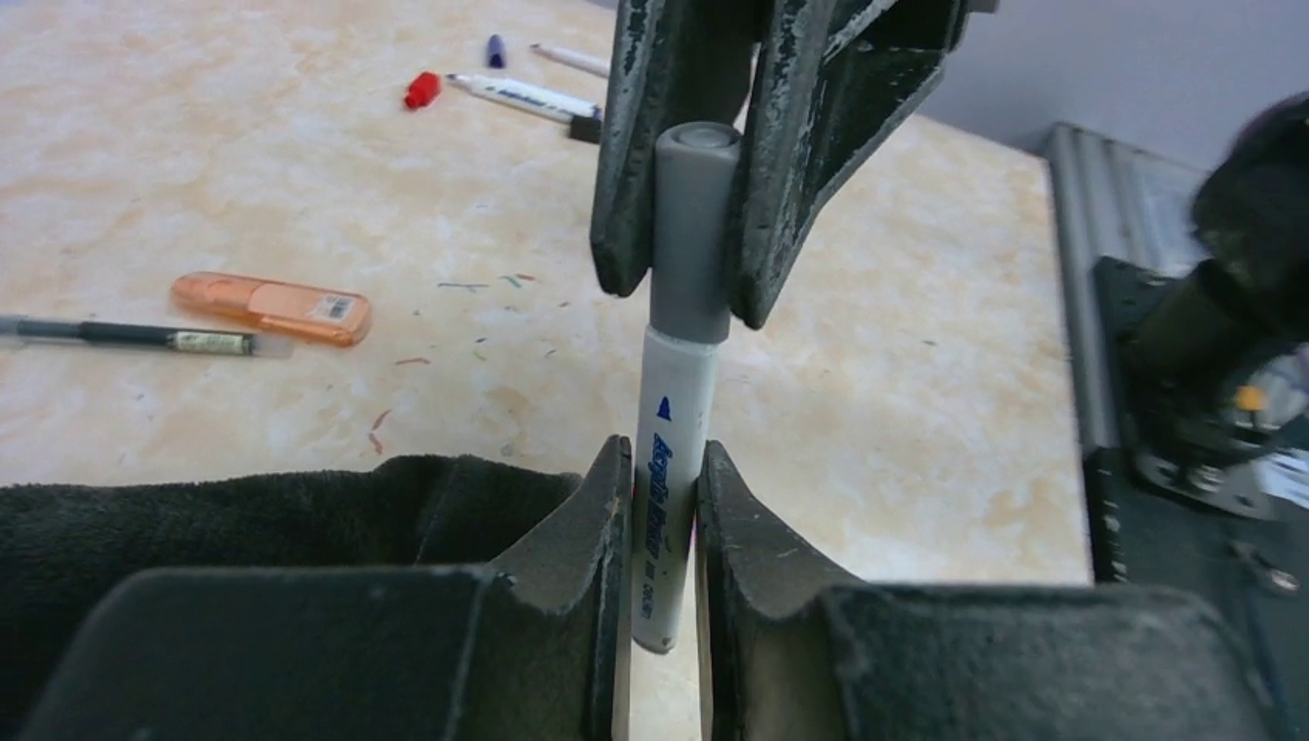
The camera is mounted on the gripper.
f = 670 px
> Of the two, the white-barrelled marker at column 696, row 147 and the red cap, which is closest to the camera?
white-barrelled marker
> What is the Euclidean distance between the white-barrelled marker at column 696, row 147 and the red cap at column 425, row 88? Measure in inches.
16.5
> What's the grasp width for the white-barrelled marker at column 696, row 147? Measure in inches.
0.5
